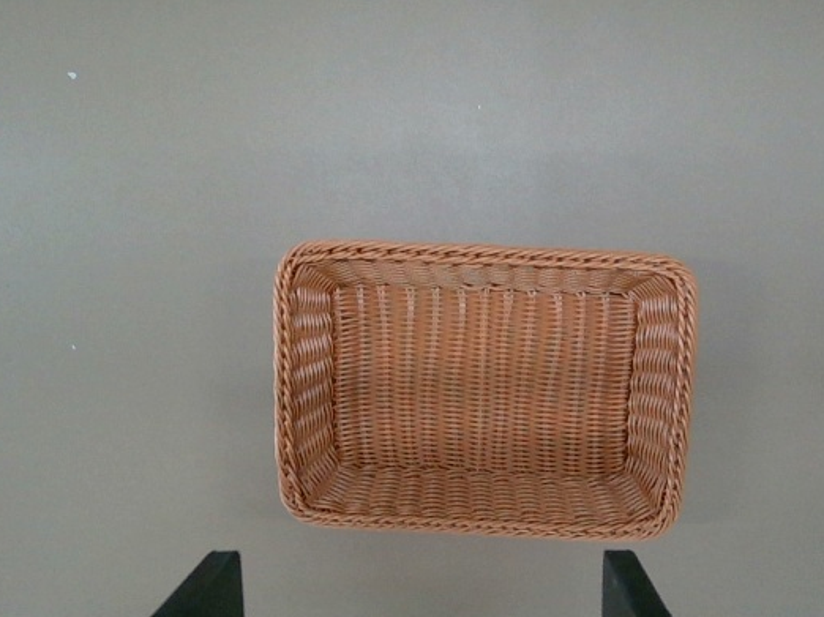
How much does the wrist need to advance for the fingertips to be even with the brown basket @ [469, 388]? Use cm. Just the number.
39.5
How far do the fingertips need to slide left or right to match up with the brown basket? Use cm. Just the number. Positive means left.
-1.6
